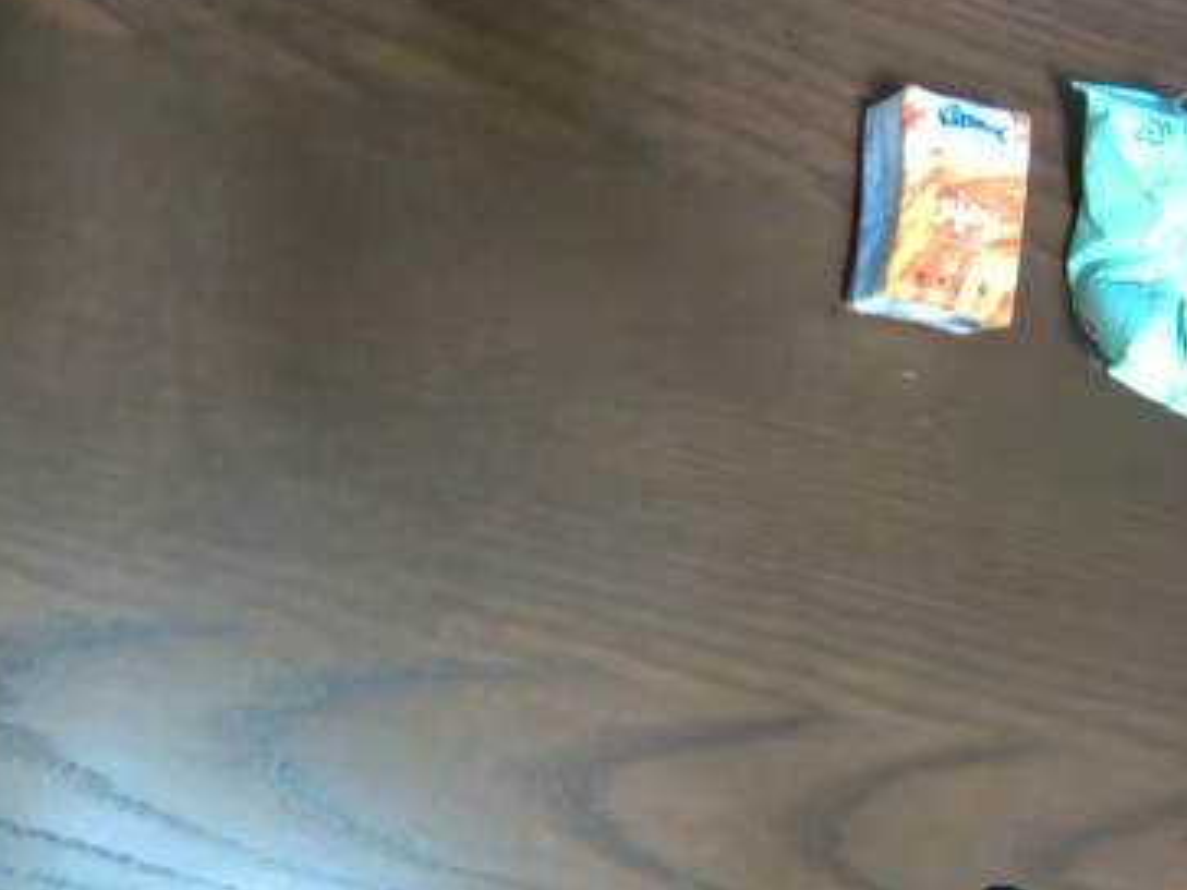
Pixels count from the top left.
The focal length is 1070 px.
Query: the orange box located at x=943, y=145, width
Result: Approximately 5.2 cm
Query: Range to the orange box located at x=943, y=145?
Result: Approximately 35.1 cm
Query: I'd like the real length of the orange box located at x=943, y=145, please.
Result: Approximately 7.4 cm
